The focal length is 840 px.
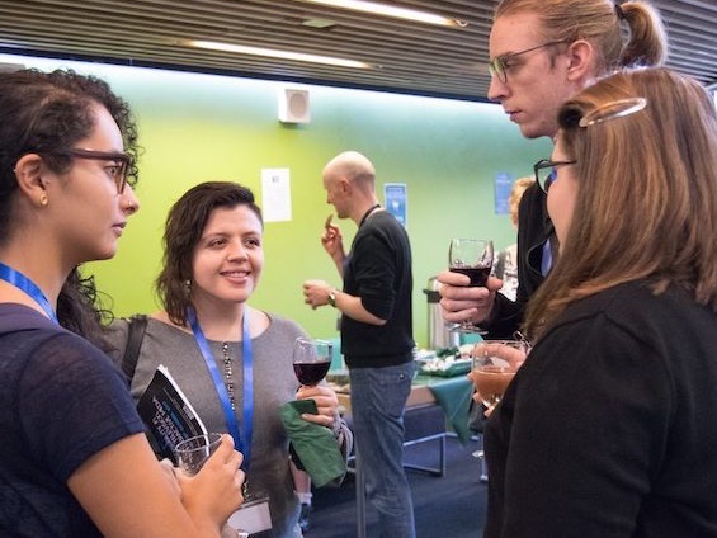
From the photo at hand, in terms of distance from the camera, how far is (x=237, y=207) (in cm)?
256

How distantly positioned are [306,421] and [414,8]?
8.93ft

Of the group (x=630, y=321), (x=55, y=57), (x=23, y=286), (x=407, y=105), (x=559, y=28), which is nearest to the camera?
(x=630, y=321)

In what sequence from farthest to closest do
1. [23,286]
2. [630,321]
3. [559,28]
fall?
[559,28] > [23,286] > [630,321]

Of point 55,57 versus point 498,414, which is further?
point 55,57

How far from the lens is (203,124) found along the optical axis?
5.82 m

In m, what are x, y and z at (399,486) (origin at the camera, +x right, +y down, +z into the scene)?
(0.20, 1.08, 4.19)

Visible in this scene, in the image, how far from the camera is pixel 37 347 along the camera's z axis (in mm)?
1075

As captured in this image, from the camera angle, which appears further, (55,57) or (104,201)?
(55,57)

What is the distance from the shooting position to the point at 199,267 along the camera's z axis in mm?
2442

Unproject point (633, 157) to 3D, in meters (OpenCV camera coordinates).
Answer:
(0.36, -0.14, 1.11)

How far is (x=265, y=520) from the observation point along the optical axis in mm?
2117

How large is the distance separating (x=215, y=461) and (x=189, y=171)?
4665 mm

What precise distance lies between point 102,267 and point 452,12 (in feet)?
8.72

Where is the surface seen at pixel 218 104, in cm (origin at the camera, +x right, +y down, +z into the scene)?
(-98, -116, 590)

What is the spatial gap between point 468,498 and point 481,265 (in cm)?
397

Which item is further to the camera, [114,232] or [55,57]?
[55,57]

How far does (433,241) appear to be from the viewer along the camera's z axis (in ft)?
24.7

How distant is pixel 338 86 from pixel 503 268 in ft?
6.46

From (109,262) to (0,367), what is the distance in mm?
4348

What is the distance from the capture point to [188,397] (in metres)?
2.25

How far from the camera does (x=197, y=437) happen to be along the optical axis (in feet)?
5.04

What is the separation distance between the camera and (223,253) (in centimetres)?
244
